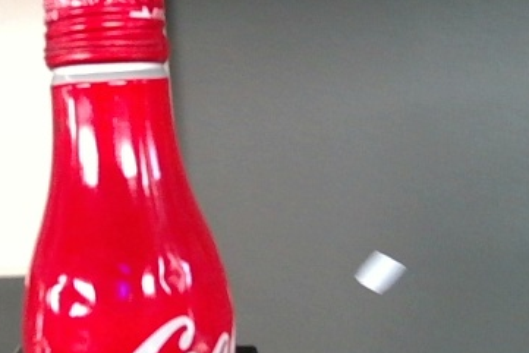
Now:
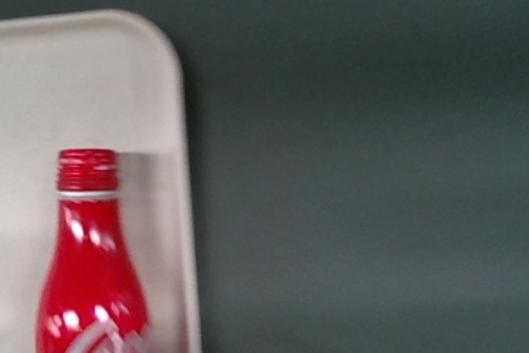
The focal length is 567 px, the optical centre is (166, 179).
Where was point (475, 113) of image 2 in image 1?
out of view
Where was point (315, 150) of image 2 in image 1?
[264, 19]
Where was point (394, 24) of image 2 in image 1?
out of view
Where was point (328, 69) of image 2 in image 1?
out of view
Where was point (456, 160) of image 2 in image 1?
[362, 24]
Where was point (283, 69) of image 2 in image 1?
out of view
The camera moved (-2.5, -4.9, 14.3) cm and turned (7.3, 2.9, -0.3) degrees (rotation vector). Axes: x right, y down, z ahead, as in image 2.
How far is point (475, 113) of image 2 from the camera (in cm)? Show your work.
Match in image 1: out of view, so can't triangulate
Depth by eye ≈ 28.1 cm
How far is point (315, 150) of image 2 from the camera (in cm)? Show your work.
Match in image 1: (264, 19)
Lens distortion: small
With the camera's turn undone = (264, 19) rotated by (-7.3, -2.9, 0.3) degrees = (233, 96)
Shift in x = 233 − 315 = -82 px
Pixels from centre = 233 − 166 = 67 px
Depth = (focal length × move right − pixels from centre × move ahead) / shift = (567 × (-2.5) − 67 × 14.3) / (-82) = (-1417.5 − 958.1) / (-82) = -2375.6 / (-82) = 29.0 cm
